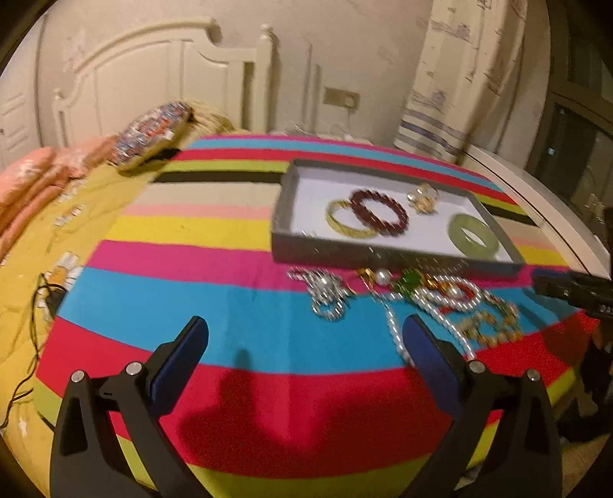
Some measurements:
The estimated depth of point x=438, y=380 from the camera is 0.070m.
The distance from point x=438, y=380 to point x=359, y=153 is 0.465m.
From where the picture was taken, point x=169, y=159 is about 0.743m away.
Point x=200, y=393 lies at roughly 0.114m from the camera.
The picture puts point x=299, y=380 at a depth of 0.130m.
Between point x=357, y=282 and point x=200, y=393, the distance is 0.146m.
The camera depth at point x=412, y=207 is 0.295m.
